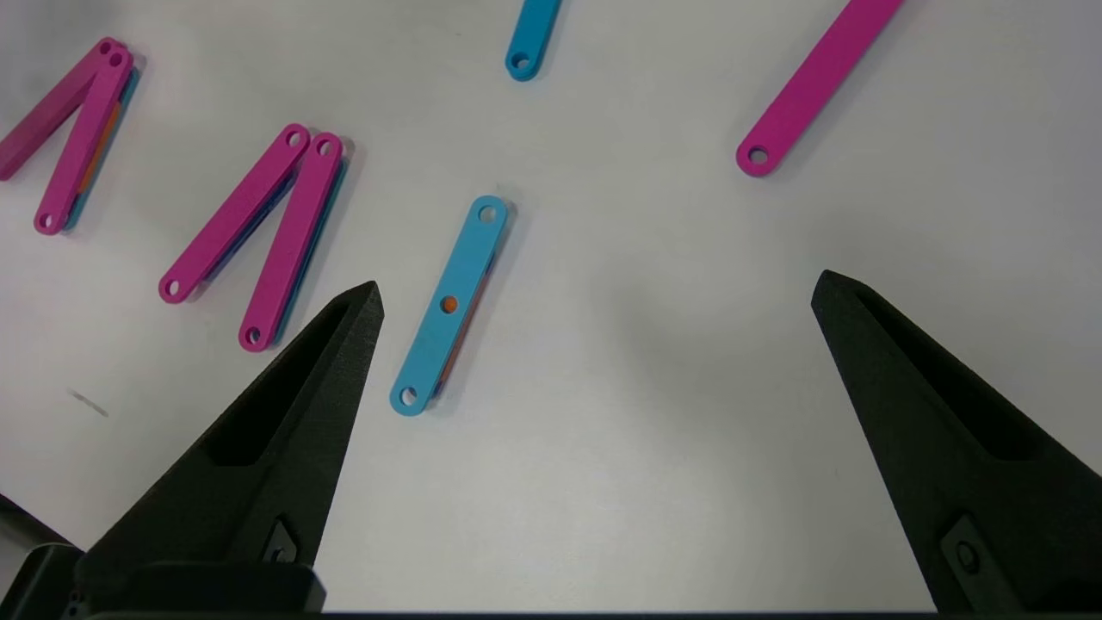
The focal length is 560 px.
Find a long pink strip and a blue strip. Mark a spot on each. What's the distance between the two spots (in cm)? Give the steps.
Long pink strip: pixel (273, 166), depth ≈ 31.9 cm
Blue strip: pixel (479, 235), depth ≈ 28.5 cm
Difference across the image ≈ 13.1 cm
Depth difference = 31.9 - 28.5 = 3.4 cm
Total distance = √(difference across the image² + depth difference²) = √(13.1² + 3.4²) = 13.5 cm
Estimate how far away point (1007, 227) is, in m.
0.245
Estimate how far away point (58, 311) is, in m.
0.354
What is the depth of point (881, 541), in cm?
23.6
